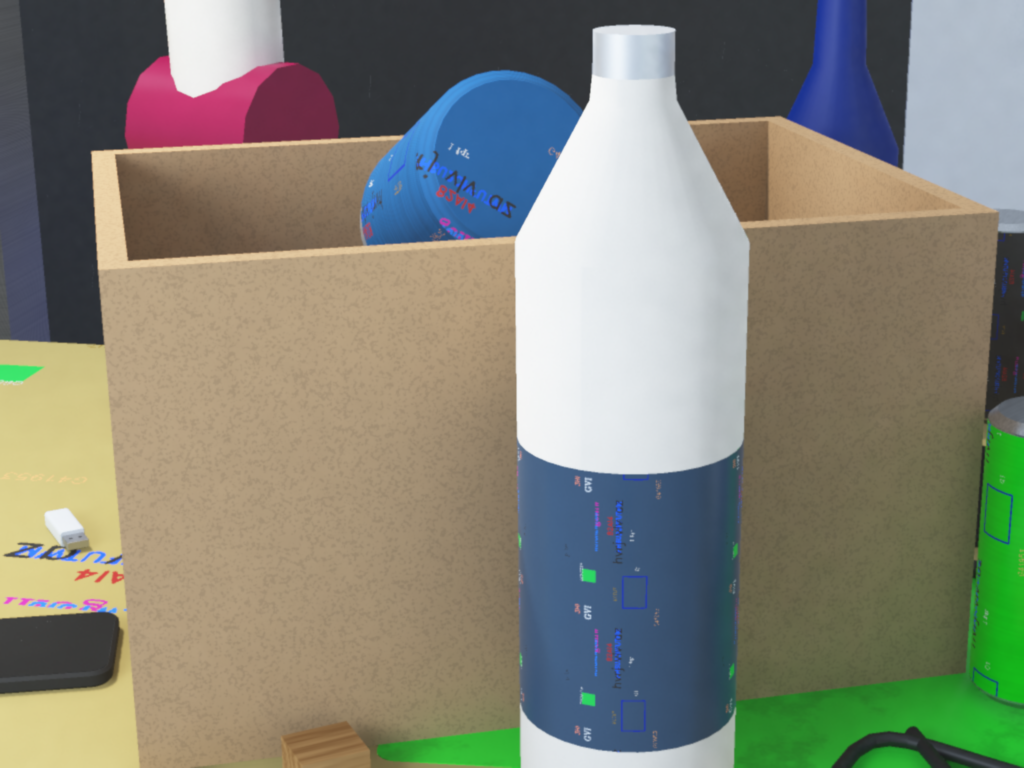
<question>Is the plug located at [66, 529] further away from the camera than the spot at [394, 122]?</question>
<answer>Nope.</answer>
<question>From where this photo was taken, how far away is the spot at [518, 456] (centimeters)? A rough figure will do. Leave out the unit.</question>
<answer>70</answer>
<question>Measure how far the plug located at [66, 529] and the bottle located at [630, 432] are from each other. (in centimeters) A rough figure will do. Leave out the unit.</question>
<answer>45</answer>
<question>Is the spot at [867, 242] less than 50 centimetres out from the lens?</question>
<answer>Nope.</answer>
